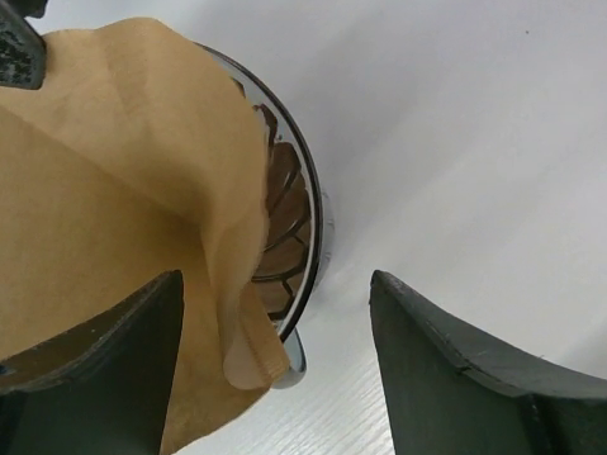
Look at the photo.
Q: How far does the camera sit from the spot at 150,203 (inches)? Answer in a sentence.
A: The spot at 150,203 has a depth from the camera of 6.0 in.
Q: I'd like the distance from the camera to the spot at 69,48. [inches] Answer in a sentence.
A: The spot at 69,48 is at a depth of 5.2 in.
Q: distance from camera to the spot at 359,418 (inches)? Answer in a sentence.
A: Measured from the camera, the spot at 359,418 is 11.5 in away.
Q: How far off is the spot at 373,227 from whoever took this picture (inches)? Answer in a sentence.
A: The z-distance from the camera to the spot at 373,227 is 11.6 in.
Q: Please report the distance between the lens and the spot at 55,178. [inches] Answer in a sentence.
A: The spot at 55,178 is at a depth of 5.7 in.
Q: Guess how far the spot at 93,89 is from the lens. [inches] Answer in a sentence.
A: The distance from the camera to the spot at 93,89 is 5.4 in.
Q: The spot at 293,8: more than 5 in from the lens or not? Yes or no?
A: yes
